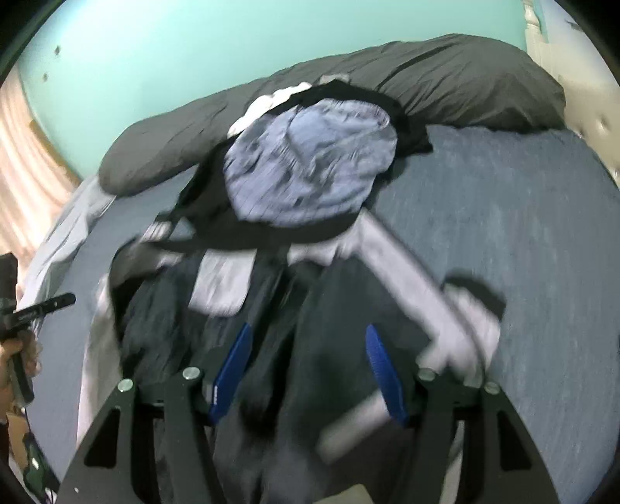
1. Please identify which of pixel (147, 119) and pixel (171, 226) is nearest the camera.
pixel (171, 226)
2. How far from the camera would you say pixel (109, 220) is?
76 centimetres
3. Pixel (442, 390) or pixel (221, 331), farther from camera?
pixel (221, 331)
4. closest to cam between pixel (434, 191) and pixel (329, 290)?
pixel (329, 290)
